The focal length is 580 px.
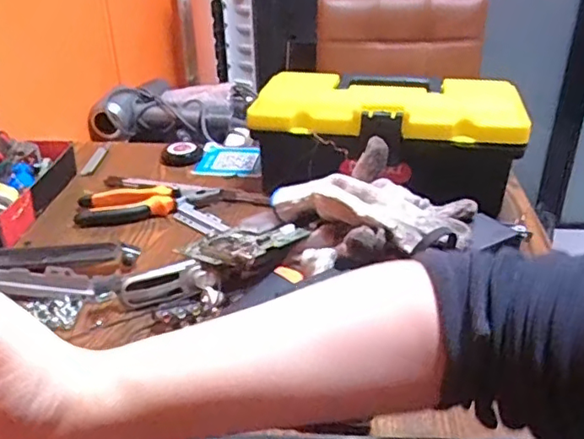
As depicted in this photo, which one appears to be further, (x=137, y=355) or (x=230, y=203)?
(x=230, y=203)

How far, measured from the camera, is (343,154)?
0.626m

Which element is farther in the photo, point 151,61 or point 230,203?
point 151,61

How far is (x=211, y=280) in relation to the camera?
1.713ft

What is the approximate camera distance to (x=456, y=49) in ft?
4.096

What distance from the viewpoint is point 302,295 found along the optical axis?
11.52 inches

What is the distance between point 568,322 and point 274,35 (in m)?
1.797

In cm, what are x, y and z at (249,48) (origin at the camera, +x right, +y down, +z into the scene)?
(-11.6, -46.5, 157.5)

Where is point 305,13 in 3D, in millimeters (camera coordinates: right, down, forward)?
(40, -589, 1652)

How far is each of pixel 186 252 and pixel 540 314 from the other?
1.224 feet

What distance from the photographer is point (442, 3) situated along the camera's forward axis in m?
1.189

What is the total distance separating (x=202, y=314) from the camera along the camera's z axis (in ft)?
1.675

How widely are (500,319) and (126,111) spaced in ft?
3.066

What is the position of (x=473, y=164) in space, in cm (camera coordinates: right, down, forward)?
(20.2, -6.2, 64.5)

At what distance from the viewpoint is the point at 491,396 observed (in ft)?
0.977

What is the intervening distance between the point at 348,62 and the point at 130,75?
84.6 cm

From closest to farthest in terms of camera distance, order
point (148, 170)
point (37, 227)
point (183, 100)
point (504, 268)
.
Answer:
point (504, 268) → point (37, 227) → point (148, 170) → point (183, 100)

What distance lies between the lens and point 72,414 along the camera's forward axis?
223 mm

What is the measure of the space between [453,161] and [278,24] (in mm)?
1333

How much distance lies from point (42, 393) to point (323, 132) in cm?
47.0

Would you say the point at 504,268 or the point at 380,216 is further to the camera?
the point at 380,216

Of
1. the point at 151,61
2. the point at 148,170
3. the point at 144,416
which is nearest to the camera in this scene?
the point at 144,416

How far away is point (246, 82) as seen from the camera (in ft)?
5.317
